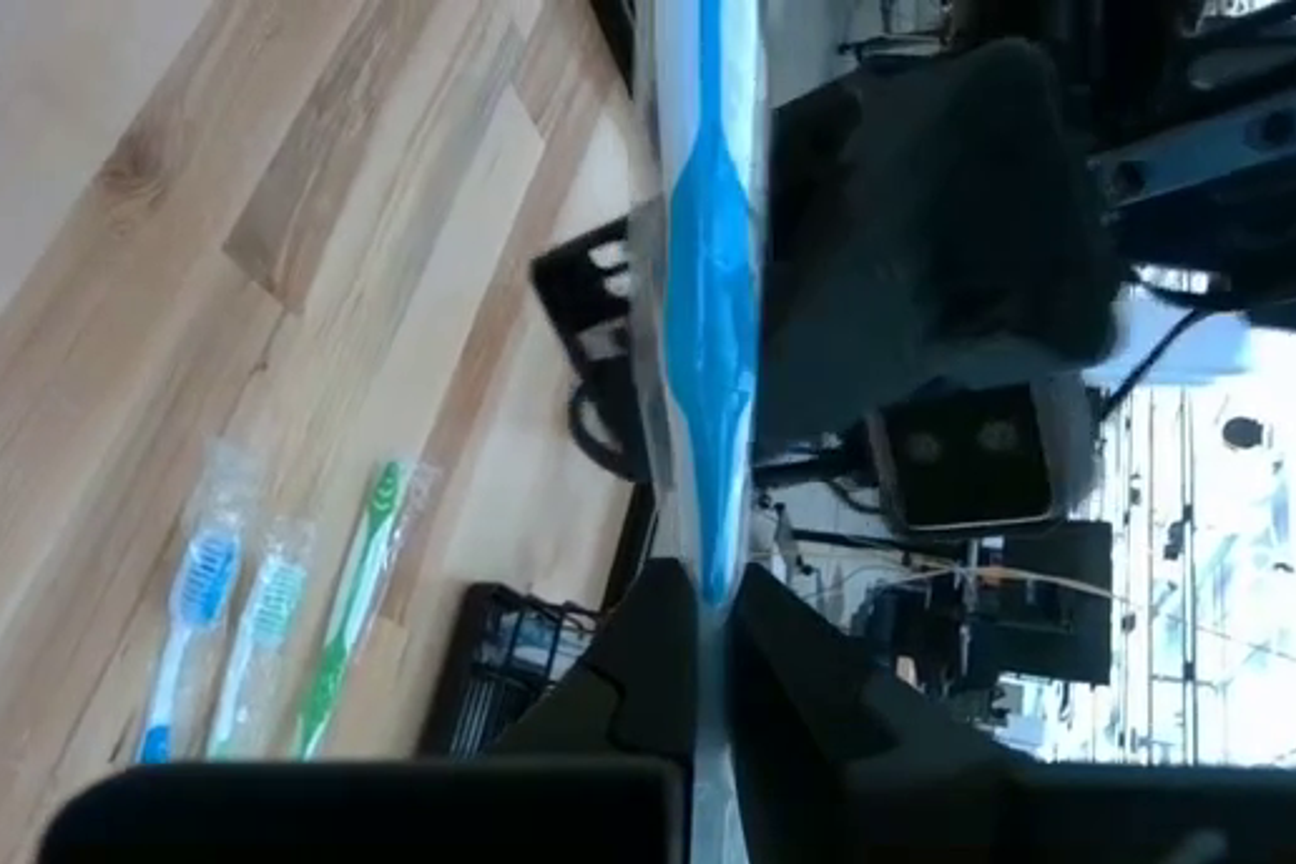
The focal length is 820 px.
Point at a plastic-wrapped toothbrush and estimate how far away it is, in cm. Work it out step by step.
Position in the image: (229, 488)
Edge pixels: (168, 600), (227, 614)
Apparent size = √((227 - 168)² + (614 - 600)²) = 61 px
True size ≈ 2.1 cm
Distance = focal length · true size / apparent size = 820 · 2.1 / 61 = 28.2 cm
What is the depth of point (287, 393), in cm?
30.7
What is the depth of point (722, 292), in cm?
9.4
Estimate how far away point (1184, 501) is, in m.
3.901
